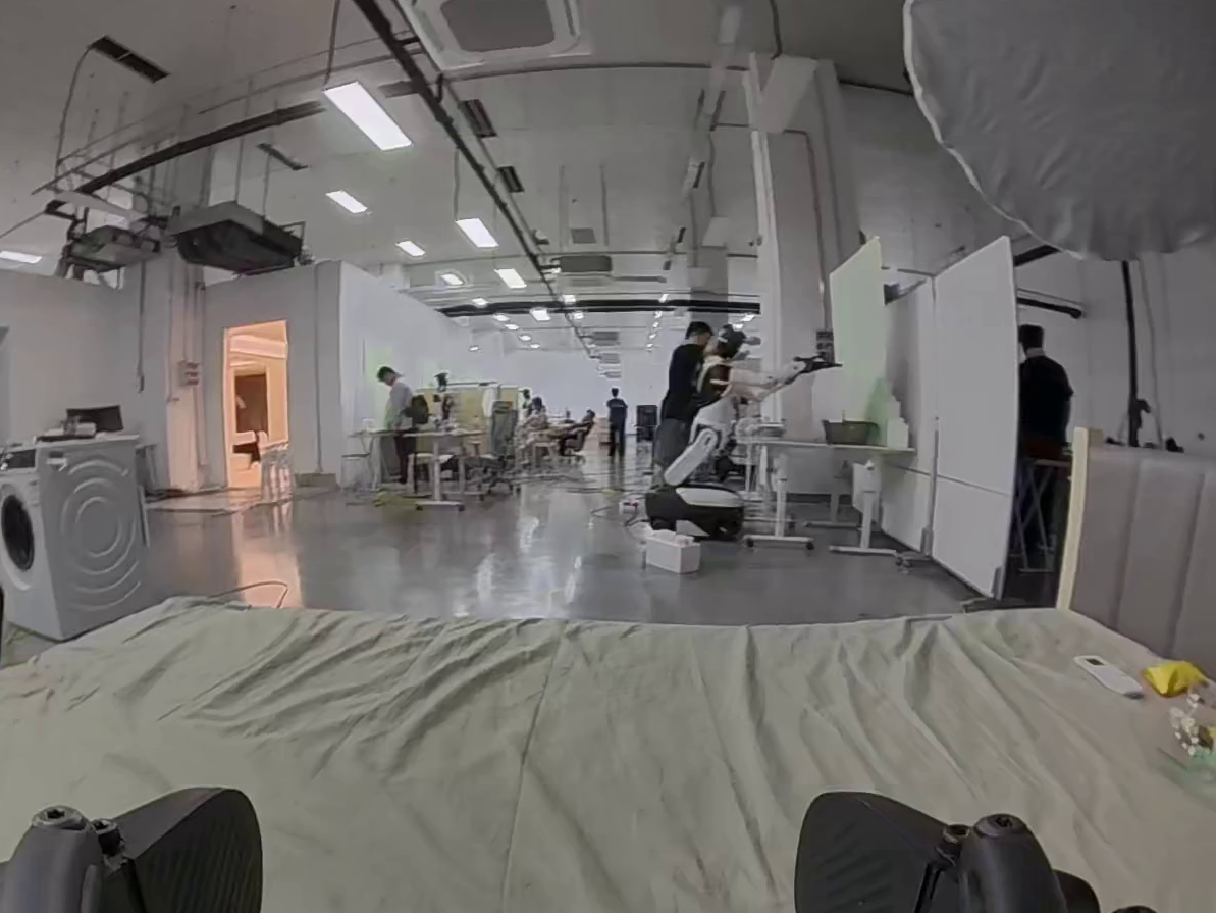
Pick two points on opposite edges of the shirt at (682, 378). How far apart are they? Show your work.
Physical span ≈ 59.3 cm
Edges: (676, 419), (689, 342)
Span in pixels = √((689 - 676)² + (419 - 342)²) = 78 px
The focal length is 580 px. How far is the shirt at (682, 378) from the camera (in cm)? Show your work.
Depth = focal length · physical span / span in pixels = 580 · 59.3 / 78 = 440.9 cm
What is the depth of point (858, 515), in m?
4.666
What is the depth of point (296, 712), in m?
0.666
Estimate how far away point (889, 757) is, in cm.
52.8
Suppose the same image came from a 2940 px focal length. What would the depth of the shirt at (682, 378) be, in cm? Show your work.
Depth = focal length · physical span / span in pixels = 2940 · 59.3 / 78 = 2235.2 cm
